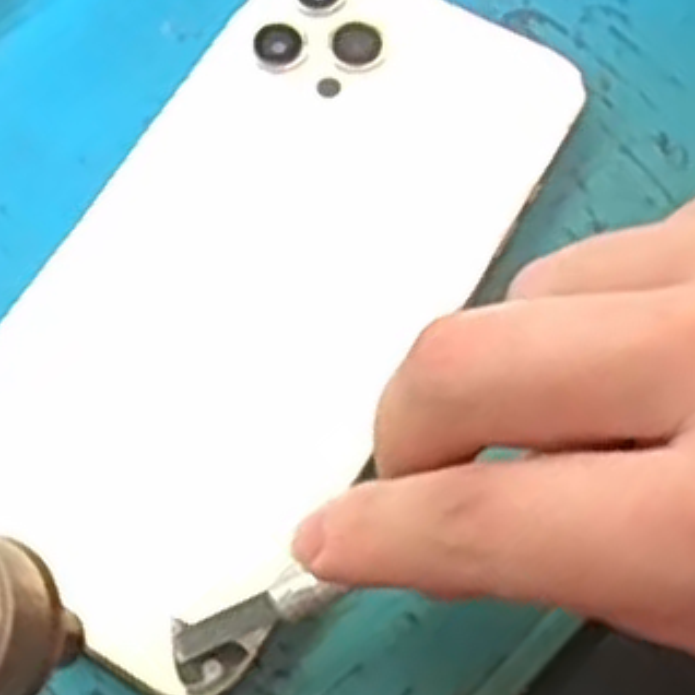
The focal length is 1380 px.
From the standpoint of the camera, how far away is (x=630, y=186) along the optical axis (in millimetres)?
302

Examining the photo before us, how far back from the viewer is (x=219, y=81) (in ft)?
0.989

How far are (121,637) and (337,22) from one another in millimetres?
141

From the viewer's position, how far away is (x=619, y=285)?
20.6cm

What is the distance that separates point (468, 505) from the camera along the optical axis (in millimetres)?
205

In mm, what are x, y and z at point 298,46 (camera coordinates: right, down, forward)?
(-11, -67, 303)

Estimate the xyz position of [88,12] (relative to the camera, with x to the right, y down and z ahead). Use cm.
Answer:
(-6.1, -7.9, 31.8)

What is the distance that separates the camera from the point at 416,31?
1.003 ft

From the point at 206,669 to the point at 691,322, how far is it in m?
0.113

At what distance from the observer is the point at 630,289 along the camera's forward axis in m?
0.203

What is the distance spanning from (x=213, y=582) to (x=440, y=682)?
0.045 metres

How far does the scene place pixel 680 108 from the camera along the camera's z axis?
1.020ft

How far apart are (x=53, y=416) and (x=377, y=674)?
0.258ft

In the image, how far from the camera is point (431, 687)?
0.848 ft

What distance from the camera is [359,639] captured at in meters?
0.262

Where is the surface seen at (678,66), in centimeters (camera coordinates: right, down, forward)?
(7.5, -6.4, 31.5)
